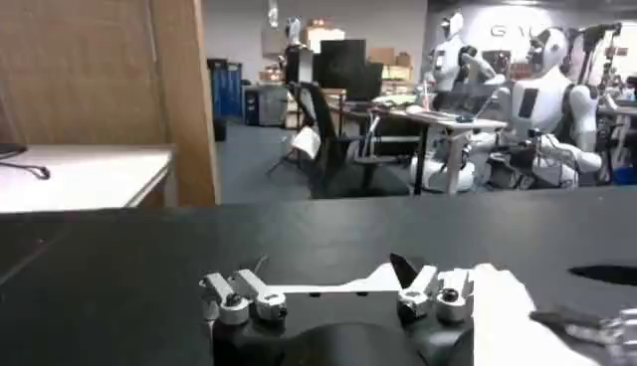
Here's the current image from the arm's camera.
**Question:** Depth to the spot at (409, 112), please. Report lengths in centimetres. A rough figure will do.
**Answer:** 205 centimetres.

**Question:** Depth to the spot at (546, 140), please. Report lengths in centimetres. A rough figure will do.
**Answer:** 153 centimetres.

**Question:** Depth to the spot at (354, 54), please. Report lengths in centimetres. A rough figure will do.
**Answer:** 229 centimetres.

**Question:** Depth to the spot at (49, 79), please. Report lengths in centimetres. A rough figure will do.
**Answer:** 115 centimetres.

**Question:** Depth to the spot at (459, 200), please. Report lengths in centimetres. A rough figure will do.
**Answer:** 64 centimetres.

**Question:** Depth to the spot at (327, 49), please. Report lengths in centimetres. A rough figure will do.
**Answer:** 232 centimetres.

